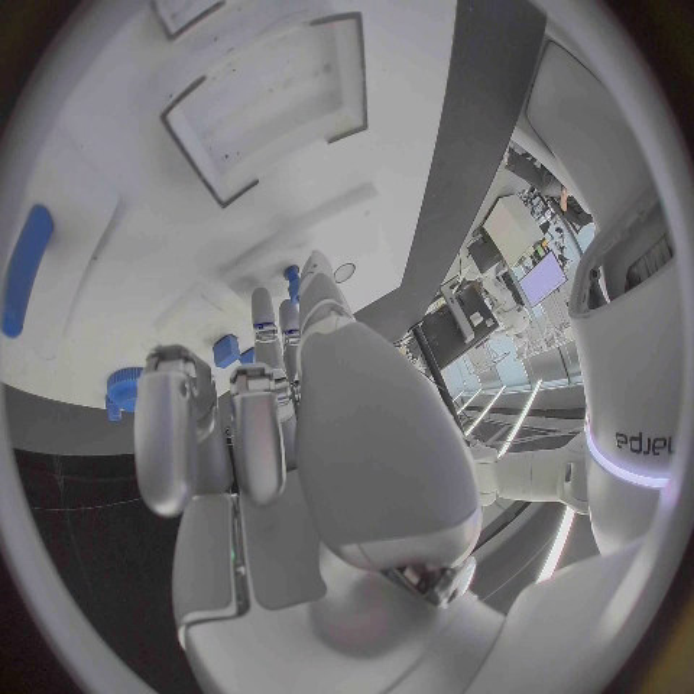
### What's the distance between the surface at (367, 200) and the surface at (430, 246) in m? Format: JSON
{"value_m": 0.141}

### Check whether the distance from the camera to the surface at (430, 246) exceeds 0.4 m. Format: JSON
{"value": false}

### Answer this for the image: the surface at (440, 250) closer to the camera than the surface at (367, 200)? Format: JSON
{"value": false}

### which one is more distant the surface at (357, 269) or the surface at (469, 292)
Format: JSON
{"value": "surface at (469, 292)"}

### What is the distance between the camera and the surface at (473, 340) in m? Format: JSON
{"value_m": 1.132}

